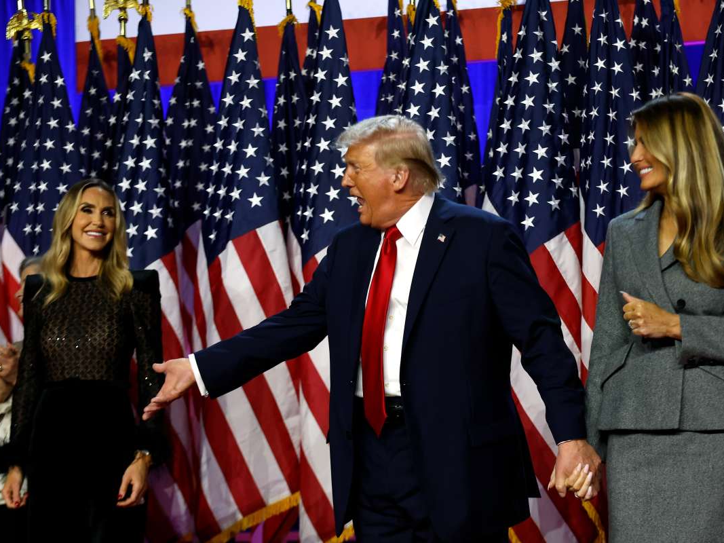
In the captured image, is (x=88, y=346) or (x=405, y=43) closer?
(x=88, y=346)

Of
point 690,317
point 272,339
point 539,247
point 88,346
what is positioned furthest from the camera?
point 539,247

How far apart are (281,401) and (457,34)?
2007mm

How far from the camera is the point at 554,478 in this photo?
93.8 inches

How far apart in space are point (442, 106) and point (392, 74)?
0.39 meters

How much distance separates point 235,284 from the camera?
4402mm

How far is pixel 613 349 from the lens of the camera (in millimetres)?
2564

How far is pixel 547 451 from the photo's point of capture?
412 centimetres

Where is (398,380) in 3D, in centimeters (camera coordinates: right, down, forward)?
(10, 30, 252)

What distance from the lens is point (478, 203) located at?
4446 millimetres

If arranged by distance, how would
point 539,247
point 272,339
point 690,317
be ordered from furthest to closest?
point 539,247
point 272,339
point 690,317

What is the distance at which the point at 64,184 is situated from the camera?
184 inches

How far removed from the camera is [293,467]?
14.5 ft

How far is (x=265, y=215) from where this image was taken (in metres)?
4.43

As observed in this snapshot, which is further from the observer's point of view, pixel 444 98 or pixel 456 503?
pixel 444 98

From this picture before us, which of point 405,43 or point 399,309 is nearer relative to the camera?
point 399,309

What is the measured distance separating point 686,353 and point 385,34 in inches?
123

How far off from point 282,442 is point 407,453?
200cm

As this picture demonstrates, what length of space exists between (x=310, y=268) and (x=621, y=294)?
2003 mm

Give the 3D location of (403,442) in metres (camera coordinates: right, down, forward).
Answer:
(0.11, 0.47, 2.50)

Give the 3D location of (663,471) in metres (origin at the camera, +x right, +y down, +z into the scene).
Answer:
(0.79, 0.52, 2.36)

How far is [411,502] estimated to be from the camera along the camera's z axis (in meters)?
2.47

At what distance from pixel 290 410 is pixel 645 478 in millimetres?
2323
